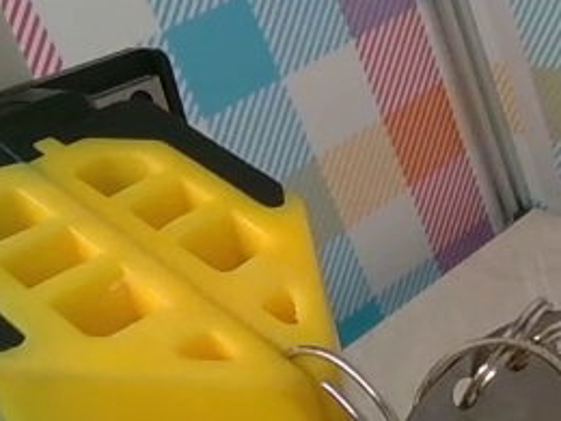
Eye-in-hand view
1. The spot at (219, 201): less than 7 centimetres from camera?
no
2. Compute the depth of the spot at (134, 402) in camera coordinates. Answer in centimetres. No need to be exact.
10 centimetres
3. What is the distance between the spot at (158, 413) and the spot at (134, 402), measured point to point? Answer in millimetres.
3 millimetres
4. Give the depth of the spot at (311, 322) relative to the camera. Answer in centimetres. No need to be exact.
11 centimetres
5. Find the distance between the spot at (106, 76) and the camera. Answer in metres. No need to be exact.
0.18 metres
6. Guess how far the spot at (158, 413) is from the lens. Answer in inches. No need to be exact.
4 inches
